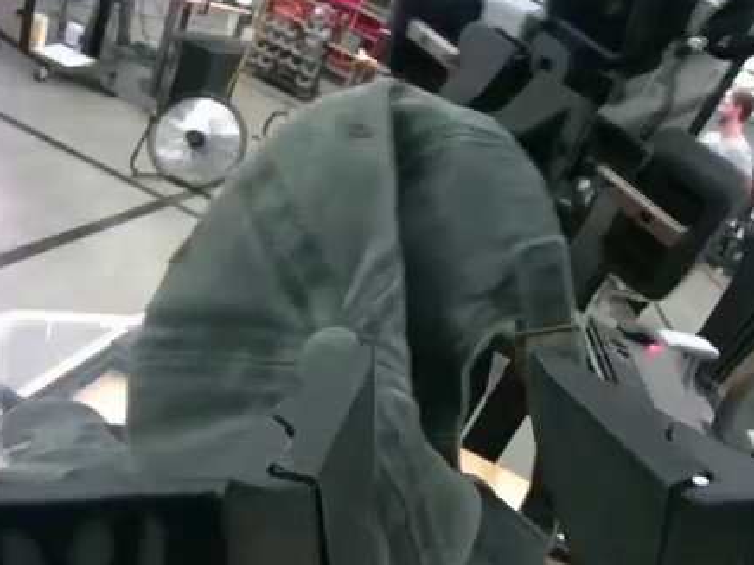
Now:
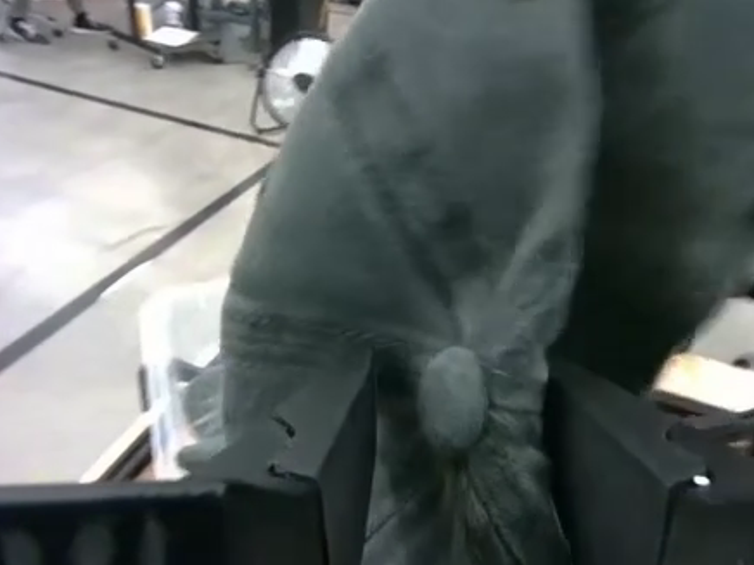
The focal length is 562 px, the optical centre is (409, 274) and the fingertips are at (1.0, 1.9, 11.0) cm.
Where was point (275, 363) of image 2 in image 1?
[177, 374]
